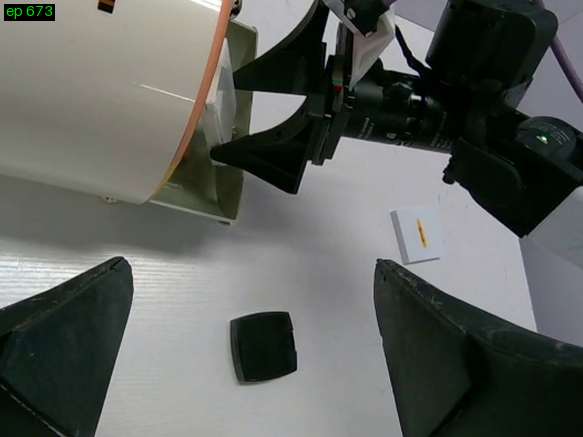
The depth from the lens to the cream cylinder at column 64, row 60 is 21.1 cm.
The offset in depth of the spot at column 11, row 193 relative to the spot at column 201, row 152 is -8.6 cm.
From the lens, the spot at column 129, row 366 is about 38.7 cm away.
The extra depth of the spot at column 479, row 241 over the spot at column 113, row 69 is 48.8 cm.
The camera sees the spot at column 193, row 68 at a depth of 23.2 cm.
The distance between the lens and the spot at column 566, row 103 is 78.0 cm.
